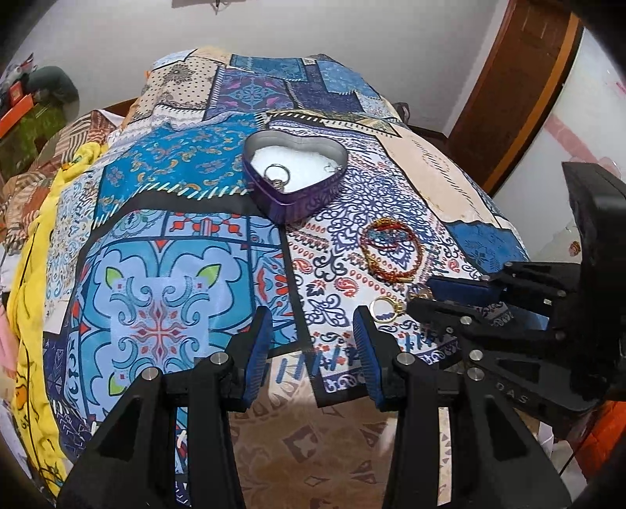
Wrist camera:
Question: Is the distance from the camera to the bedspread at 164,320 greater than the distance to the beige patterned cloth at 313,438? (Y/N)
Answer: Y

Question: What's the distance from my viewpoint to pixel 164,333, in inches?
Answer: 5.0 inches

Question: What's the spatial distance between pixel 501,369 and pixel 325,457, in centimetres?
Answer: 10.0 centimetres

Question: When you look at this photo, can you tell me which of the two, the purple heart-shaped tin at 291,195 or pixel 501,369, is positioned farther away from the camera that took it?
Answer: the purple heart-shaped tin at 291,195

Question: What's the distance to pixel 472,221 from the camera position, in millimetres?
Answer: 258 millimetres

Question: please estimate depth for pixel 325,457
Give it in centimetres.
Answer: 9.4 centimetres

